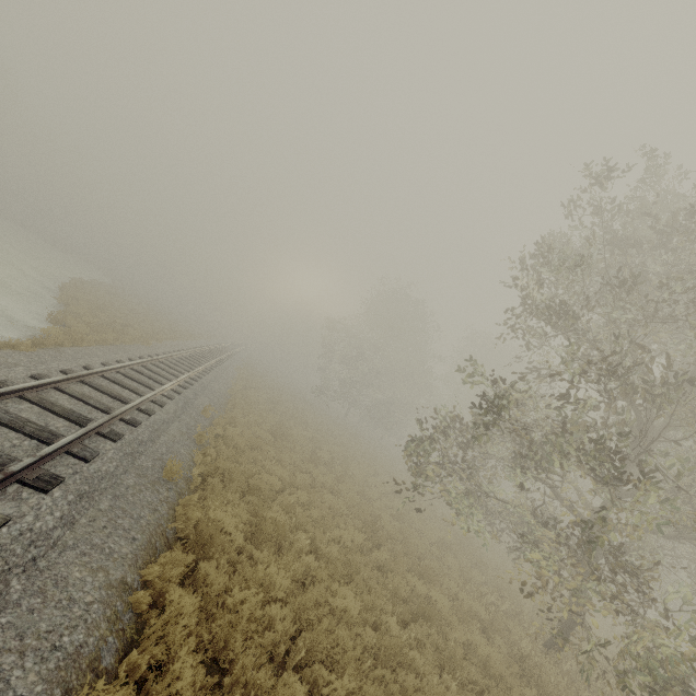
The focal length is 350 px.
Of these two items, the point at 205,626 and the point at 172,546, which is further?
the point at 172,546

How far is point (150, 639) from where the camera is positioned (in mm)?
4199

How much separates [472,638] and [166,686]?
7511mm

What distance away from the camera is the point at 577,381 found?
7.14 metres

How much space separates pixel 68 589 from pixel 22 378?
230 inches

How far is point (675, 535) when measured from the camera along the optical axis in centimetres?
1072

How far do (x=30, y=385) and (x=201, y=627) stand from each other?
582 cm

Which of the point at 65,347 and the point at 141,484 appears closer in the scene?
the point at 141,484

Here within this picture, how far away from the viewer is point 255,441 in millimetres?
13659

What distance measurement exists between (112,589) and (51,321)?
49.5ft

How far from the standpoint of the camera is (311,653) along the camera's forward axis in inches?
220

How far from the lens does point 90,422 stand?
738cm

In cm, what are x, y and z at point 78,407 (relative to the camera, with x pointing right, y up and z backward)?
(-608, -135, -788)

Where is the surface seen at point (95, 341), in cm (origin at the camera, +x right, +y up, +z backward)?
(-1088, 24, -1510)

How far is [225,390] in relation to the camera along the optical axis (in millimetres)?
20496

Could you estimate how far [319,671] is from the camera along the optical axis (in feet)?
17.2

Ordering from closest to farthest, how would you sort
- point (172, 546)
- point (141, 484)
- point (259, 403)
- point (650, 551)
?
1. point (172, 546)
2. point (141, 484)
3. point (650, 551)
4. point (259, 403)

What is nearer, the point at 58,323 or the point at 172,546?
the point at 172,546

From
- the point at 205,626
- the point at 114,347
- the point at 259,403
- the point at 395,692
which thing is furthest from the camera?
the point at 259,403
